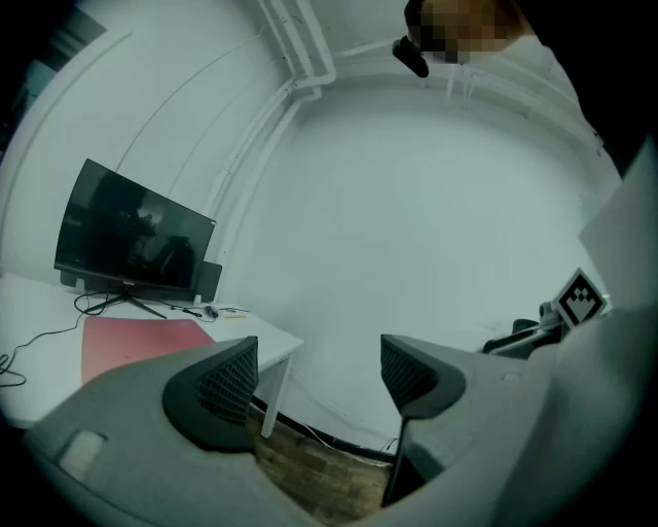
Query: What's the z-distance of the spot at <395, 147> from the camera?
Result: around 0.980 m
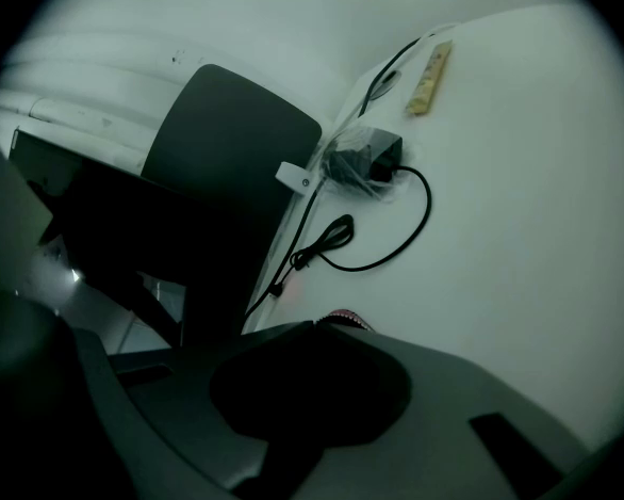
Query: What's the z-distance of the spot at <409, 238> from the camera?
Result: around 0.095 m
